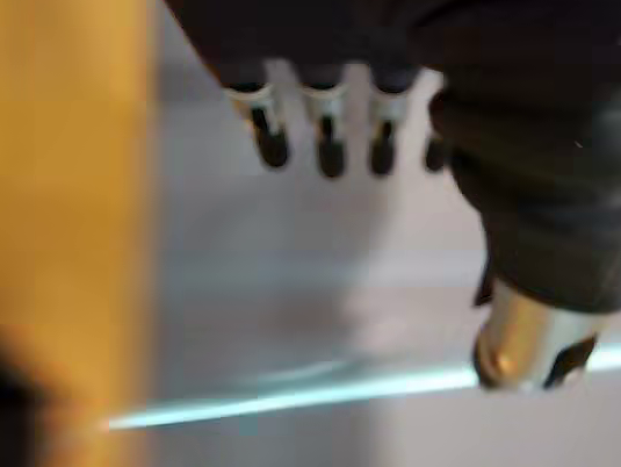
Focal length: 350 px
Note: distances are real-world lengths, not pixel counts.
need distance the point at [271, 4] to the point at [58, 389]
roughly 10.6 in
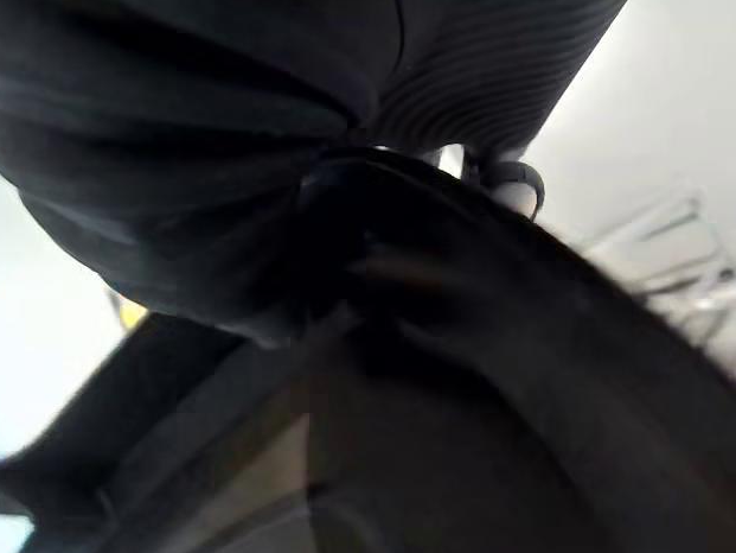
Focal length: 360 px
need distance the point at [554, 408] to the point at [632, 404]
roughly 0.5 in
